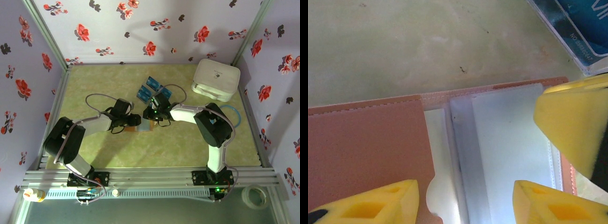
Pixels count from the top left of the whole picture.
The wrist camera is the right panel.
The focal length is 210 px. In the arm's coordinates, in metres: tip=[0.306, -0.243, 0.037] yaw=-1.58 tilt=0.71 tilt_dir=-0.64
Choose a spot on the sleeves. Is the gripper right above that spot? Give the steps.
Sleeves: at (466, 207)
Going straight down, the gripper lands at: (446, 166)
Gap right in the image ≈ 0.013 m
Gap up in the image ≈ -0.025 m
Image right, in the arm's axes = (cos(yaw), sin(yaw)) = (cos(-1.58), sin(-1.58)) = (-0.009, -1.000)
Image up, in the arm's axes = (-sin(yaw), cos(yaw)) = (1.000, -0.009)
Move = gap right × image right + gap up × image up = 0.013 × (-0.009, -1.000) + (-0.025) × (1.000, -0.009) = (-0.025, -0.013) m
Target = tip + move = (0.306, -0.243) + (-0.025, -0.013) = (0.281, -0.256) m
Distance to move = √((-0.025)² + (-0.013)²) = 0.028 m
Lined up (within 0.02 m)? 0.028 ≥ 0.02, so no
